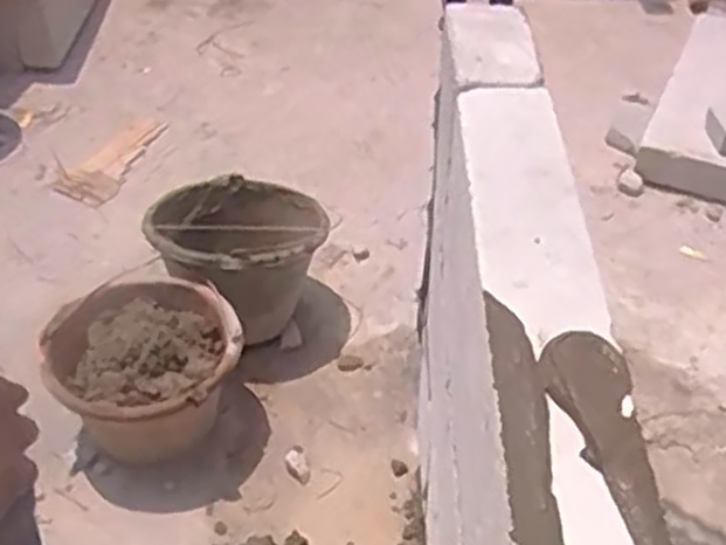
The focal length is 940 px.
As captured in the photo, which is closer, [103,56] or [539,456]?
[539,456]

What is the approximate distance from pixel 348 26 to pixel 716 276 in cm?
99.6

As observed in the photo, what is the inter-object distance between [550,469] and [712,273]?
45.96 inches

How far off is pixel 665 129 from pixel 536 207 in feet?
3.984

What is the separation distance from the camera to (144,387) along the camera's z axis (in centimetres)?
110.8

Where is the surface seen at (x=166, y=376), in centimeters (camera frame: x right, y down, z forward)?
(-22.9, 12.1, 110.7)

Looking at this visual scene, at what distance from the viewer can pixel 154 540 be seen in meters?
1.130

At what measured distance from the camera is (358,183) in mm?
1678

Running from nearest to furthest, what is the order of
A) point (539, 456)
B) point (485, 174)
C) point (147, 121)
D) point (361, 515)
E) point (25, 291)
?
point (539, 456) < point (485, 174) < point (361, 515) < point (25, 291) < point (147, 121)

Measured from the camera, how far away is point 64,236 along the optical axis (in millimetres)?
1540

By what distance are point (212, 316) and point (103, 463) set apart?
0.754ft

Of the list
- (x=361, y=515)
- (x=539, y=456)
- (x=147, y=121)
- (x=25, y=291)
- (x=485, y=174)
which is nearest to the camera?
(x=539, y=456)

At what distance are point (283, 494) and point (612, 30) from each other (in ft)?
4.440

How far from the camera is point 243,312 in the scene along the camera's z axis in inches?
49.47

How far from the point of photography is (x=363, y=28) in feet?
6.772

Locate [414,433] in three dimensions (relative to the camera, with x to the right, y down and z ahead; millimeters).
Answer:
(68, 214, 1244)

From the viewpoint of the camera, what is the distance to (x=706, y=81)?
5.892 ft

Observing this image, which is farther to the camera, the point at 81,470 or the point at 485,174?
the point at 81,470

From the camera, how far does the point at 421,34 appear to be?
79.89 inches

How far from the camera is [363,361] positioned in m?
1.340

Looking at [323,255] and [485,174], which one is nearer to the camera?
[485,174]

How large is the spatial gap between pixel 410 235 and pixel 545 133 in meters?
0.884

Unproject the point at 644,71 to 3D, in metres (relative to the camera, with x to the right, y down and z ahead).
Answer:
(0.576, -0.410, 1.904)
